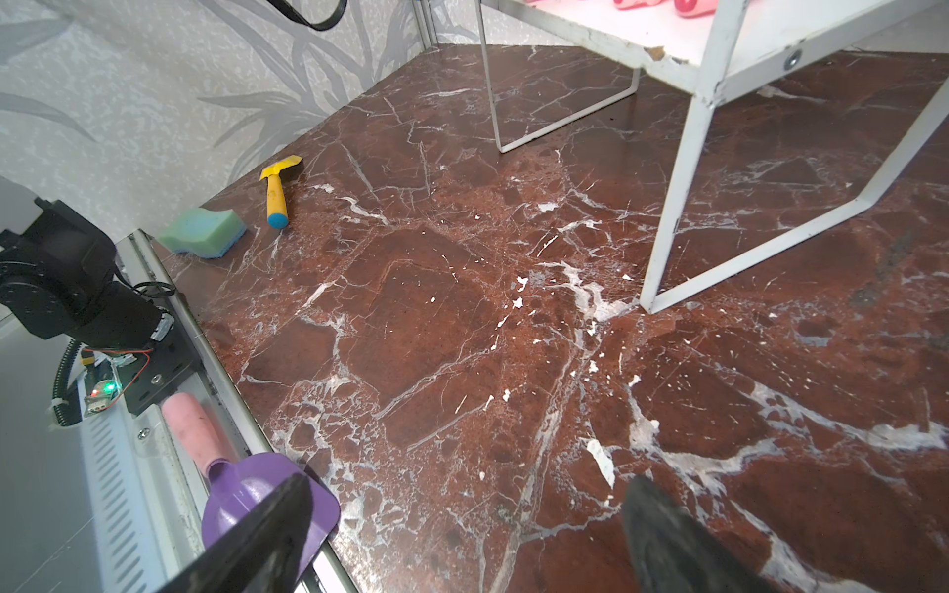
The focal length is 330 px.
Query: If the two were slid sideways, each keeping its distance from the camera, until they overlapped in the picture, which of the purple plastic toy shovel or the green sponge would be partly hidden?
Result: The green sponge.
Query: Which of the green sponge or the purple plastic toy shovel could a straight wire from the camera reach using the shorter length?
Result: The purple plastic toy shovel.
